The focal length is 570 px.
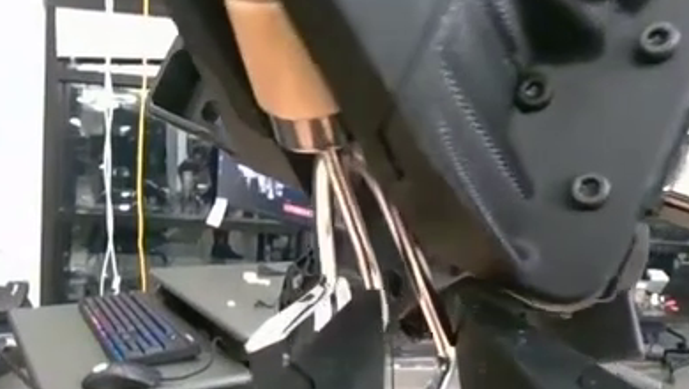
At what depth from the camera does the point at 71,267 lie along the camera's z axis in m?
3.595

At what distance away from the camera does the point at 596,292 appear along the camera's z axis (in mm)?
83

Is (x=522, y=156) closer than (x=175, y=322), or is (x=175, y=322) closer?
(x=522, y=156)

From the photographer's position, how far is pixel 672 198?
92mm

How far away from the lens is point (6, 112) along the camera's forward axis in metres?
3.296

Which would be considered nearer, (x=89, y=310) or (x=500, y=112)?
(x=500, y=112)

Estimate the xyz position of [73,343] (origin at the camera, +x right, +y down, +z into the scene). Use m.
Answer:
(-0.555, 0.307, 1.187)

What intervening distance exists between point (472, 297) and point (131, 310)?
4.696 ft

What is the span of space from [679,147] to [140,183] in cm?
372.9

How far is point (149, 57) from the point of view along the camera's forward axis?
3524 millimetres

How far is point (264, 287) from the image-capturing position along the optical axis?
1437 millimetres

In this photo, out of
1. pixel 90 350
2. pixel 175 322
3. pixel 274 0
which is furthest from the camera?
pixel 175 322

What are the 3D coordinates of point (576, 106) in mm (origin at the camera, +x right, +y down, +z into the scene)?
(36, -13, 87)

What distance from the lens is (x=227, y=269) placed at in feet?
5.317

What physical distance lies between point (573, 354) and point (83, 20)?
389.8cm

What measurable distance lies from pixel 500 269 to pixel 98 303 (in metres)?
1.519

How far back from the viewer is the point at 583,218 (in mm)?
85

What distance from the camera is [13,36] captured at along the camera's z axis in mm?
3321

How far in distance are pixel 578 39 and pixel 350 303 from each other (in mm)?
56

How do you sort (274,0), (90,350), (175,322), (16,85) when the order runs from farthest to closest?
(16,85) → (175,322) → (90,350) → (274,0)

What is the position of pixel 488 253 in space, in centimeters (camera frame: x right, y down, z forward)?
(2.2, 0.9, 8.5)
